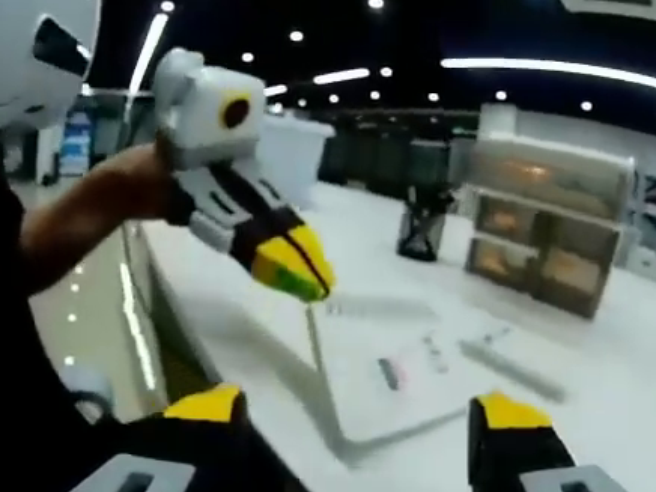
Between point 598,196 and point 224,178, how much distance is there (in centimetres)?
42.7

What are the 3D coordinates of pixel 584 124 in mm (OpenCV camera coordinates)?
(4049, -2010, 3606)

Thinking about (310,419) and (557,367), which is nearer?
(310,419)

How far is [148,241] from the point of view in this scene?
1.487ft

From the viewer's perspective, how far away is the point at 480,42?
2.964m

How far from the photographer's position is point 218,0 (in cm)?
291.3

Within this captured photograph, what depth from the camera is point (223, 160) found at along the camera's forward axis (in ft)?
0.728

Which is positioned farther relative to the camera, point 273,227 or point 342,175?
point 342,175

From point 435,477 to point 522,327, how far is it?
0.831 ft

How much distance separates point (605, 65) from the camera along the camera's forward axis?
7.020ft

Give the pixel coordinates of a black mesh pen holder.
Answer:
[422,226]

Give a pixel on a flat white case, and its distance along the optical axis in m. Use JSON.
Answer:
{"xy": [515, 366], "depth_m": 0.225}

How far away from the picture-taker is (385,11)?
288.0 cm

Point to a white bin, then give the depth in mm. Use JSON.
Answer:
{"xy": [294, 155], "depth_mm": 828}

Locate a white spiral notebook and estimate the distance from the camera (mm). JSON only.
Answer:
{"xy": [394, 381], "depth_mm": 171}

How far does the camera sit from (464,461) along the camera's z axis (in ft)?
0.463

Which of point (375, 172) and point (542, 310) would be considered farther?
point (375, 172)

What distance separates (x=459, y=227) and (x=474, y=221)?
590 mm

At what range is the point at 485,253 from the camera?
1.462ft

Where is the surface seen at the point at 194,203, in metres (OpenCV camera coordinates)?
(-0.087, -0.027, 0.195)

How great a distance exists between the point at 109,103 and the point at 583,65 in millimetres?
8178
